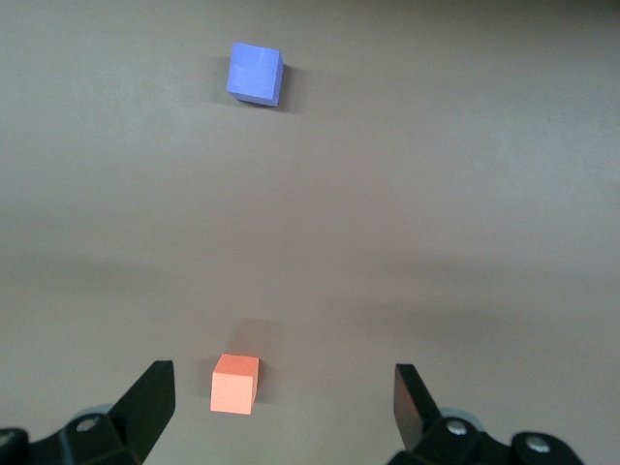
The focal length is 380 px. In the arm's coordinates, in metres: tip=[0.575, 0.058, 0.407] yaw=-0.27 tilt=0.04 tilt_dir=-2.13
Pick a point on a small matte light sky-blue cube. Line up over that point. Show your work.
Small matte light sky-blue cube: pixel (257, 67)
Spot straight below the gripper: (305, 231)
Offset right in the image ≈ -0.055 m
Offset up in the image ≈ 0.219 m
Image right, in the arm's axes = (cos(yaw), sin(yaw)) = (cos(-0.27), sin(-0.27)) = (0.964, -0.267)
Image up, in the arm's axes = (-sin(yaw), cos(yaw)) = (0.267, 0.964)
Move = offset right * image right + offset up * image up = -0.055 * (0.964, -0.267) + 0.219 * (0.267, 0.964) = (0.005, 0.226) m
New position = tip + move = (0.575, 0.058) + (0.005, 0.226) = (0.580, 0.284) m
Length of the move = sqrt(0.005^2 + 0.226^2) = 0.226 m
Lined up to begin with (within 0.02 m)? 0.226 >= 0.02, so no
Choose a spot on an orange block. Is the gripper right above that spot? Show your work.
Orange block: pixel (235, 373)
Spot straight below the gripper: (305, 231)
Offset right in the image ≈ -0.106 m
Offset up in the image ≈ -0.205 m
Image right, in the arm's axes = (cos(yaw), sin(yaw)) = (cos(-0.27), sin(-0.27)) = (0.964, -0.267)
Image up, in the arm's axes = (-sin(yaw), cos(yaw)) = (0.267, 0.964)
Move = offset right * image right + offset up * image up = -0.106 * (0.964, -0.267) + (-0.205) * (0.267, 0.964) = (-0.157, -0.169) m
New position = tip + move = (0.575, 0.058) + (-0.157, -0.169) = (0.418, -0.111) m
Length of the move = sqrt((-0.157)^2 + (-0.169)^2) = 0.231 m
Lined up (within 0.02 m)? 0.231 >= 0.02, so no
